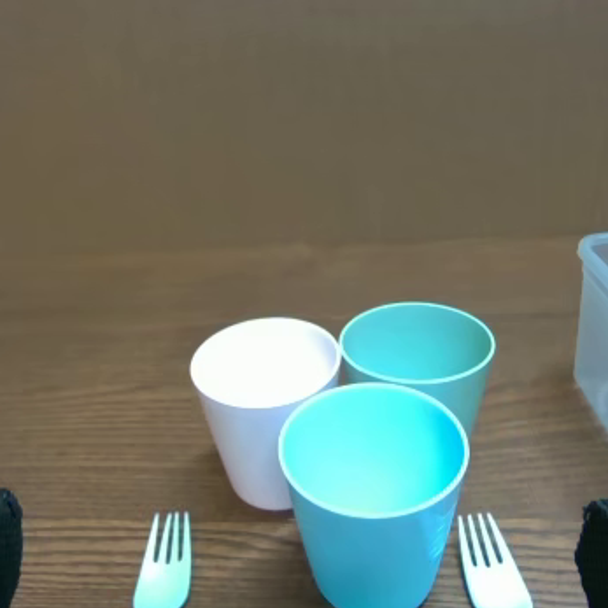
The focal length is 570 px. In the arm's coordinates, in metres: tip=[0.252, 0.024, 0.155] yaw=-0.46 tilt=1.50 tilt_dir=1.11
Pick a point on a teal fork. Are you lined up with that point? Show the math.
Teal fork: at (165, 572)
Spot straight below the gripper: below the picture
Offset right in the picture ≈ -0.077 m
Offset up in the picture ≈ 0.110 m
Picture right, in the arm's axes = (cos(yaw), sin(yaw)) = (cos(-0.46), sin(-0.46)) = (0.896, -0.444)
Picture up, in the arm's axes = (-sin(yaw), cos(yaw)) = (0.444, 0.896)
Move = offset right · picture right + offset up · picture up = -0.077 · (0.896, -0.444) + 0.110 · (0.444, 0.896) = (-0.020, 0.133) m
New position = tip + move = (0.252, 0.024) + (-0.020, 0.133) = (0.232, 0.157) m
Length of the move = √((-0.020)² + 0.133²) = 0.134 m
Lined up (within 0.02 m)? 0.134 ≥ 0.02, so no
